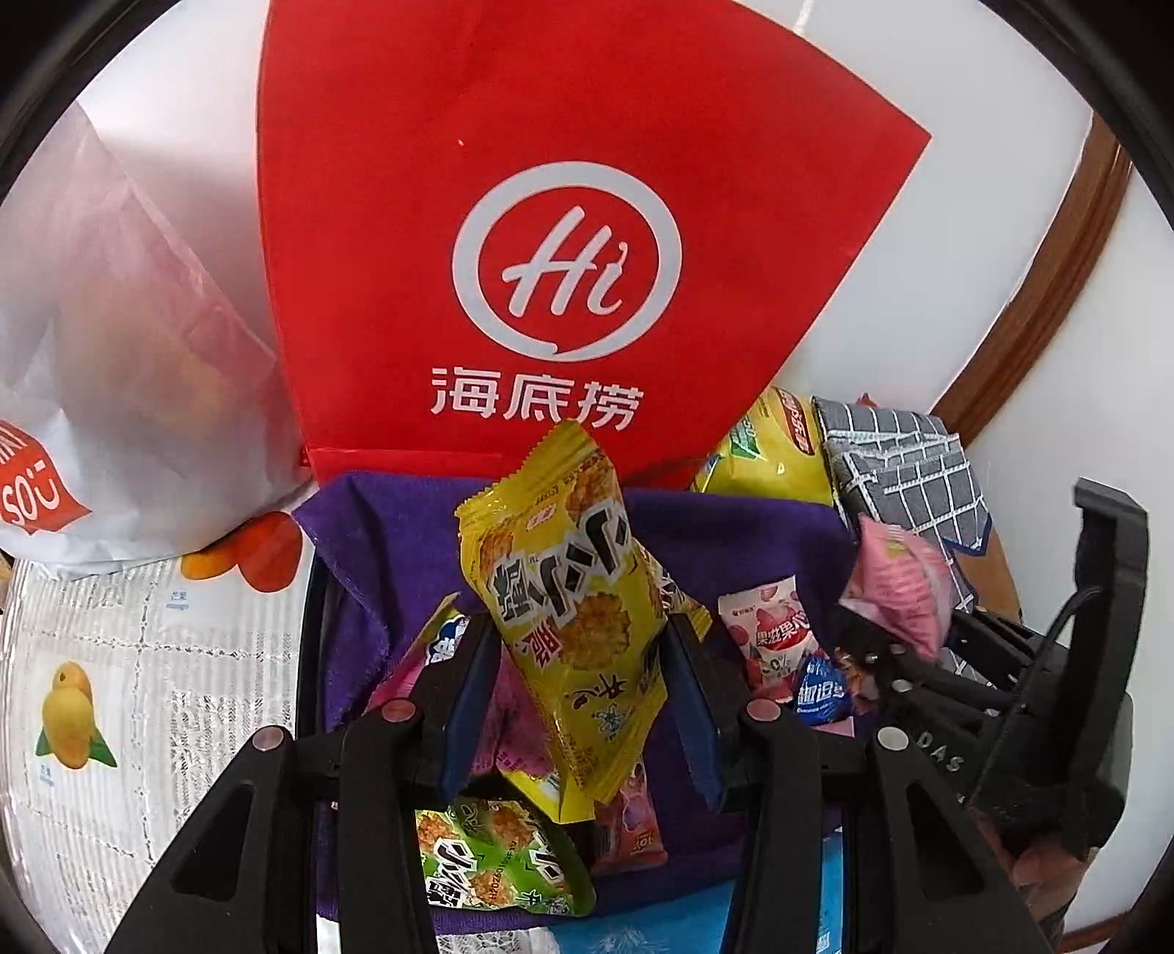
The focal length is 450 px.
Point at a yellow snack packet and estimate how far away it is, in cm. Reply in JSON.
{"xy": [552, 558], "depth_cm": 10.0}
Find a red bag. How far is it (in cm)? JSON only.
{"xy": [523, 216], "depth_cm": 12.6}
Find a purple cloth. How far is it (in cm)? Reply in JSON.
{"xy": [385, 531], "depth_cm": 22.3}
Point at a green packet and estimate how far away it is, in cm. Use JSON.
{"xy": [486, 856], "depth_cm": 11.6}
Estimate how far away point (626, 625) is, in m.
0.10
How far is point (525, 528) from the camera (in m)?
0.10
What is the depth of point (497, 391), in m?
0.19
